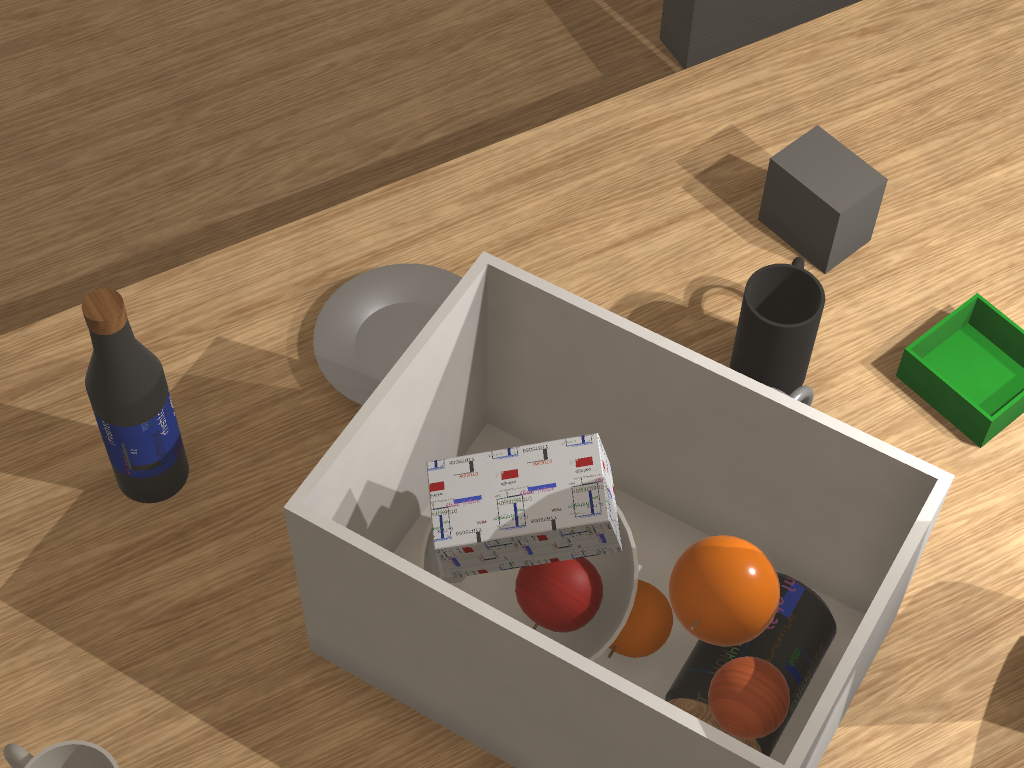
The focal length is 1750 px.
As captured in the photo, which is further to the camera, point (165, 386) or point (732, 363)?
point (732, 363)

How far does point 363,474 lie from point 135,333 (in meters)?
0.36

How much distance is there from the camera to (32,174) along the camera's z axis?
101.71 inches

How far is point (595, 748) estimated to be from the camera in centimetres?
120.3

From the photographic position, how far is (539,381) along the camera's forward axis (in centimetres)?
138.9

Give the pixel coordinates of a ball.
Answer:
(749,697)

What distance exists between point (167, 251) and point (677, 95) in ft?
3.40

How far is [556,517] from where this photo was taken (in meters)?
1.21

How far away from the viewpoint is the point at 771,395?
1.24 m

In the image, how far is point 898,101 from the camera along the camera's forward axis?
1.71 meters

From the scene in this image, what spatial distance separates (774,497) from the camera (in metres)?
1.33

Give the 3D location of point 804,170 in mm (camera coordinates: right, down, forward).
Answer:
(257, -188, 1541)

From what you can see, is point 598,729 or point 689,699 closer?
point 598,729

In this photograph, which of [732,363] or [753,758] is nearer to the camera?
[753,758]

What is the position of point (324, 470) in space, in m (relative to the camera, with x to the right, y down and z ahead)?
(-0.129, 0.059, 1.201)

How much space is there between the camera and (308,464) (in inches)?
57.57

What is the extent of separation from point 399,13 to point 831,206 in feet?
4.64

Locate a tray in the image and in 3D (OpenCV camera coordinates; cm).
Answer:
(970, 369), at (39.8, -1.3, 152.1)

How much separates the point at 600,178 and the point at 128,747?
2.232ft
